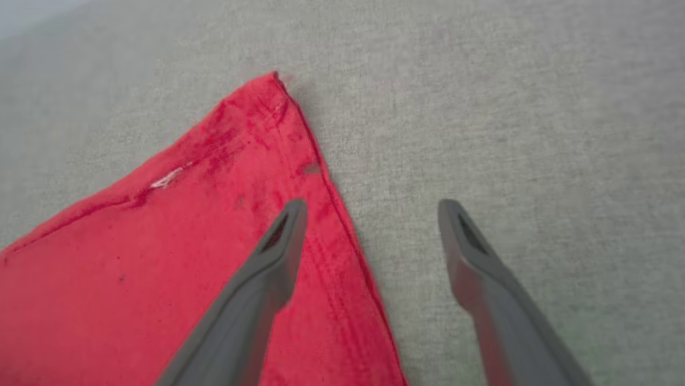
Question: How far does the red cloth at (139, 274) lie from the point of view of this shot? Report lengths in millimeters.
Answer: 170mm.

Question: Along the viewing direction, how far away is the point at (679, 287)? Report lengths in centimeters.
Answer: 10.2cm.

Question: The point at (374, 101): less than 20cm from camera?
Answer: Yes.

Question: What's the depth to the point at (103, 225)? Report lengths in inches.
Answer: 7.5in.

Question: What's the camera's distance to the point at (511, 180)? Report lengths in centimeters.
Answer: 13.2cm.

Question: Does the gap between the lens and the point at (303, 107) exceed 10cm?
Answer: Yes.

